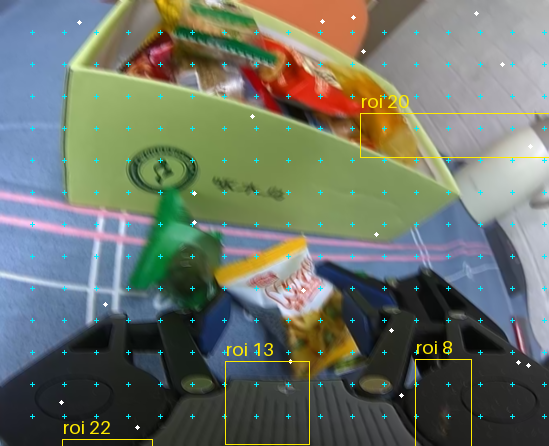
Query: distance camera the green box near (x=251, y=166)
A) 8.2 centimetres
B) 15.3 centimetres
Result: B
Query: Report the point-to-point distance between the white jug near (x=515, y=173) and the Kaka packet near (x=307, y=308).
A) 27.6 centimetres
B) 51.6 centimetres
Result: B
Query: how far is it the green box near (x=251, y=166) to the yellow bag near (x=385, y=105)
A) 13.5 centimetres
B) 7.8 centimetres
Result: A
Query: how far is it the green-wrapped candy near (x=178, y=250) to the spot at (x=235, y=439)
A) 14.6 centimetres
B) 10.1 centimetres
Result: B
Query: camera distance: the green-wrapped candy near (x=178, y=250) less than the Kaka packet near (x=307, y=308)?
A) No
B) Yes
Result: B
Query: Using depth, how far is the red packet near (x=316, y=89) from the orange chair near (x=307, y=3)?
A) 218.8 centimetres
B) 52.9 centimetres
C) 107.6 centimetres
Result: B
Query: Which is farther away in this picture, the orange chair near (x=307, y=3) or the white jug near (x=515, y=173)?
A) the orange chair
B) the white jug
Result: A
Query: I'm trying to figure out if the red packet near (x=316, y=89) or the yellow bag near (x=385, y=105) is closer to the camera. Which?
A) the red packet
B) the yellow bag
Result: A
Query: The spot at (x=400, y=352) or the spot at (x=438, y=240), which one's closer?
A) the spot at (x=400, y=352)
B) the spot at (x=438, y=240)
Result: A
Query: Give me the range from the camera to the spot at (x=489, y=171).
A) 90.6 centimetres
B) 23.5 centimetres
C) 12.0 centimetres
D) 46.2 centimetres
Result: D
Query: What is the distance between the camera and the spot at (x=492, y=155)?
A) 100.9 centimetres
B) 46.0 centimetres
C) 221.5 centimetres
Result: B
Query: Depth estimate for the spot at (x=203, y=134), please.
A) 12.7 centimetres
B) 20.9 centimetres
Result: A
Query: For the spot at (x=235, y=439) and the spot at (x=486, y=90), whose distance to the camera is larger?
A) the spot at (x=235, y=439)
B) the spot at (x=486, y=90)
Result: B
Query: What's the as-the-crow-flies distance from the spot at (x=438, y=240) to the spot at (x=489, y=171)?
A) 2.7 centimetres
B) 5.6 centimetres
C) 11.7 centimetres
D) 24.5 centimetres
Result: D
